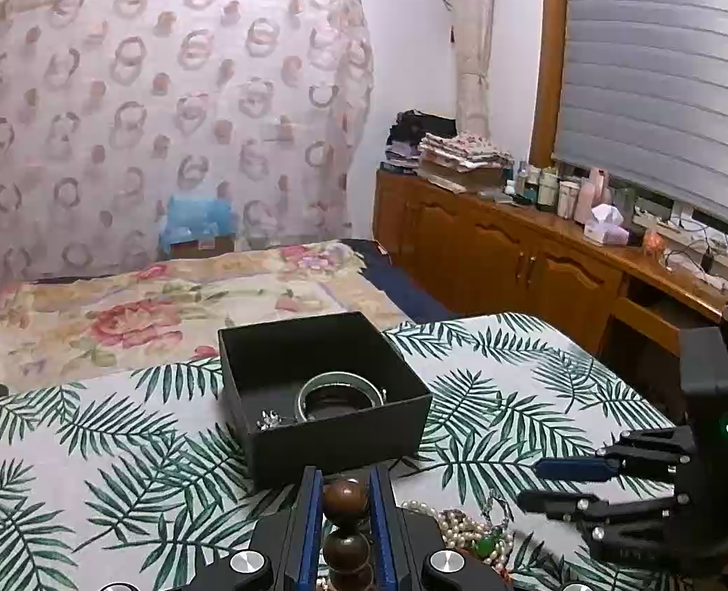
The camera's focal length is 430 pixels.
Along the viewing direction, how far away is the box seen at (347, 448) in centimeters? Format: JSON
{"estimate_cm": 27.1}
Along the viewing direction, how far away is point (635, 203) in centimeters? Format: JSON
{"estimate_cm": 143.6}
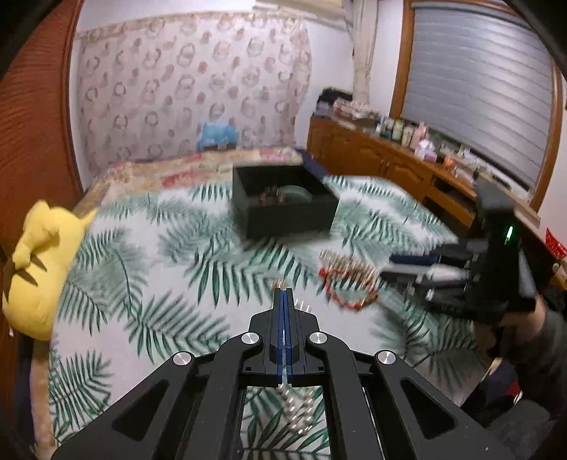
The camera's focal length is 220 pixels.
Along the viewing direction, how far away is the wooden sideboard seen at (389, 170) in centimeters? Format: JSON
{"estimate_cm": 135.3}
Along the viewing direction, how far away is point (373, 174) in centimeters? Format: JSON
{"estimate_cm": 150.2}
